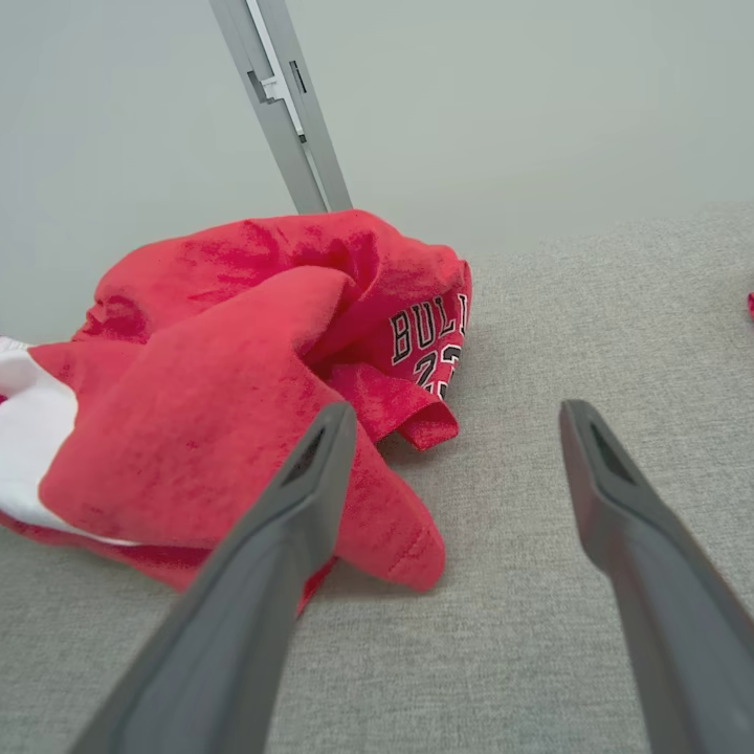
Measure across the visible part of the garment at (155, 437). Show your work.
True size ≈ 14.2 cm
Edge pixels: (155, 577), (156, 243)
Apparent size = √((156 − 155)² + (577 − 243)²) = 334 px
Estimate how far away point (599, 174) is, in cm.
66.2
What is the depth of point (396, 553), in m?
0.177
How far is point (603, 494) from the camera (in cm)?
8.3
